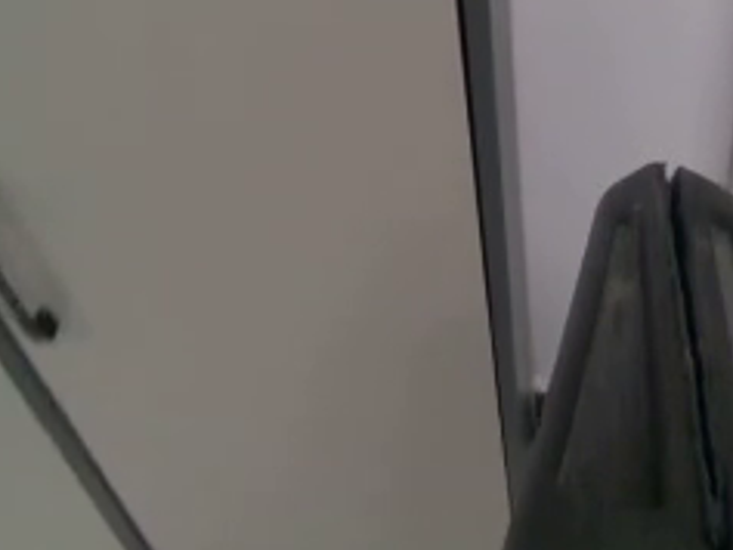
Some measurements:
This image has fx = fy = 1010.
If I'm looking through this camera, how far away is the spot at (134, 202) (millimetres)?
around 458 mm
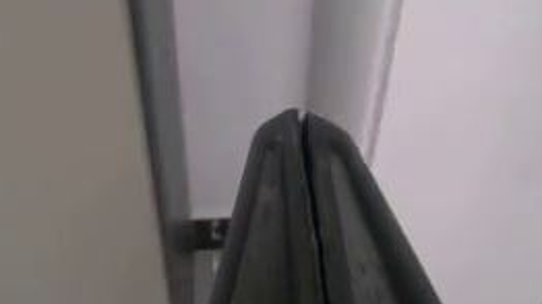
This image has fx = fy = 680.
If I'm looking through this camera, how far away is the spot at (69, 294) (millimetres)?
around 699 mm
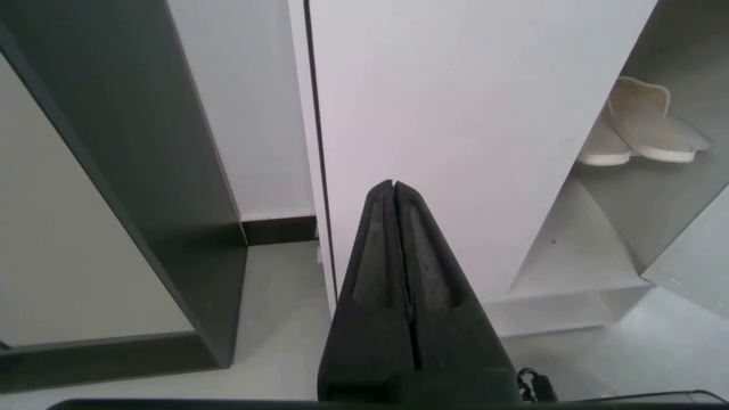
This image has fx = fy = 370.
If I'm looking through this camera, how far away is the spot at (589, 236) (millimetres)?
around 595 mm
